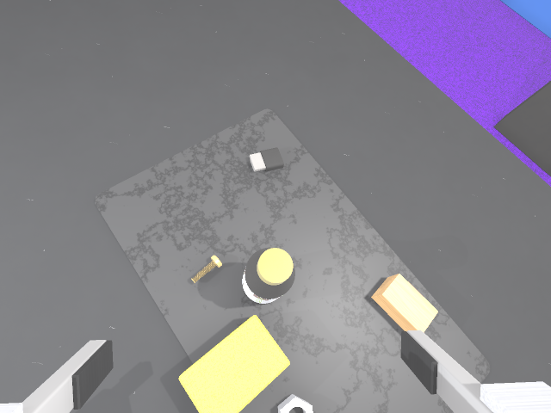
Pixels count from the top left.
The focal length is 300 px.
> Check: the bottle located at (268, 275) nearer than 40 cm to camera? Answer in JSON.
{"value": true}
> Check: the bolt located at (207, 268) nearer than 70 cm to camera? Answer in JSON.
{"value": true}
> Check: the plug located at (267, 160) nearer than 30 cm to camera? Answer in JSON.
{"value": false}
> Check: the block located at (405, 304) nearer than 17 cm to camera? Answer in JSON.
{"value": false}
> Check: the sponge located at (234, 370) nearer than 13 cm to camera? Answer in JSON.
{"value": false}
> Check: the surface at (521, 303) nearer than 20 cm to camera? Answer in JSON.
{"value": false}
